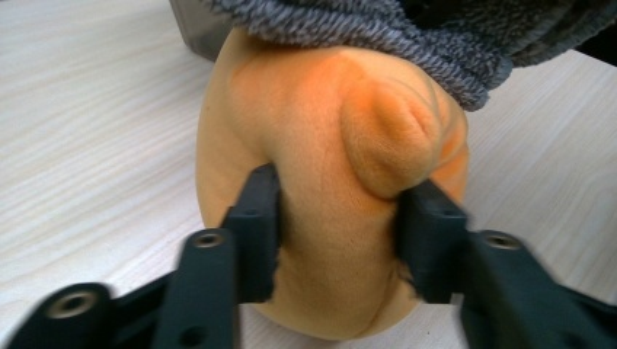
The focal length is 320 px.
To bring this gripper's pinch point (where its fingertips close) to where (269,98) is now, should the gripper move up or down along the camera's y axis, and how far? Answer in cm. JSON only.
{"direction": "up", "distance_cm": 2.9}

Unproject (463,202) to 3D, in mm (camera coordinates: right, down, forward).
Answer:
(103, 19, 209)

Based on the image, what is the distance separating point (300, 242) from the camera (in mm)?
89

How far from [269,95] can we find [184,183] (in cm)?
13.7

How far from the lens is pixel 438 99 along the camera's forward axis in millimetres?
98

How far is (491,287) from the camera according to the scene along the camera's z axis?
2.37 inches

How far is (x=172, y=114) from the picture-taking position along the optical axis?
243 millimetres

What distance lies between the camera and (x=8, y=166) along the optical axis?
0.671ft

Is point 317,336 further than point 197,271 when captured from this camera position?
Yes

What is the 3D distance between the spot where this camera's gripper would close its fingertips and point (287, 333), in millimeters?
84

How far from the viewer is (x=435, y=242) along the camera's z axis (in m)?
0.075

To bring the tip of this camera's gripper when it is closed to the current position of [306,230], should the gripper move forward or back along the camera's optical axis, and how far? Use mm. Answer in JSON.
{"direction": "back", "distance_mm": 27}

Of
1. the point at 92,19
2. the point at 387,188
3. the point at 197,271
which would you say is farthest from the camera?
the point at 92,19

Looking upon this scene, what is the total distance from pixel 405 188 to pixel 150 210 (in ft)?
0.534

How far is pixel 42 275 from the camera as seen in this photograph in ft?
0.536

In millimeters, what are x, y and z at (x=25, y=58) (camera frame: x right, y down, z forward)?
(-250, -102, 277)

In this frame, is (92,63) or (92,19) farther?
(92,19)

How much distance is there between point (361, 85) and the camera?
0.083 meters

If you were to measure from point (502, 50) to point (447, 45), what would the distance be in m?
0.018

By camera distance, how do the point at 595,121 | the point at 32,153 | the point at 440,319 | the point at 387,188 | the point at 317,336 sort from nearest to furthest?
the point at 387,188, the point at 317,336, the point at 440,319, the point at 32,153, the point at 595,121

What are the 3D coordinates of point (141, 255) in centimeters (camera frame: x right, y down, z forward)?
(-9.2, 4.4, 17.3)

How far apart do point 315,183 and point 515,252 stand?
0.047m

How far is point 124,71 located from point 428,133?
11.26 inches

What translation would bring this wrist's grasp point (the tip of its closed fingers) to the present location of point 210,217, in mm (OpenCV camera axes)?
(-49, 10, 14)

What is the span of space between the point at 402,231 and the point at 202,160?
0.260 ft

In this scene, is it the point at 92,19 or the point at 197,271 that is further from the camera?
the point at 92,19

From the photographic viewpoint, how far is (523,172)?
229mm
